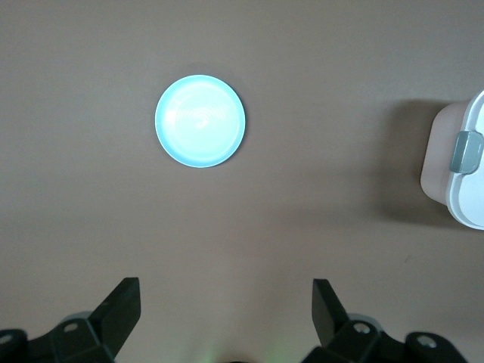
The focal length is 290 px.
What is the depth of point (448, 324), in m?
0.663
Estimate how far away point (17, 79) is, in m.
0.614
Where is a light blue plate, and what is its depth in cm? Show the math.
Location: (199, 115)
Endpoints: (200, 75), (200, 167)
Span in the image = 167 - 75 = 92 px
True span ≈ 18.5 cm
Depth = focal length · true span / span in the image = 290 · 18.5 / 92 = 58.3 cm
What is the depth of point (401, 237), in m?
0.635
